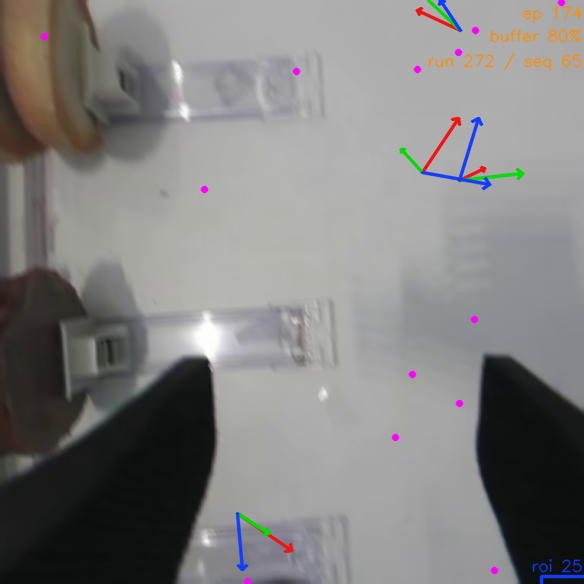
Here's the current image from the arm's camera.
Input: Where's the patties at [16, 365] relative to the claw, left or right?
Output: left
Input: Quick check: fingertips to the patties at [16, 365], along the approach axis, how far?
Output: roughly 5.2 inches
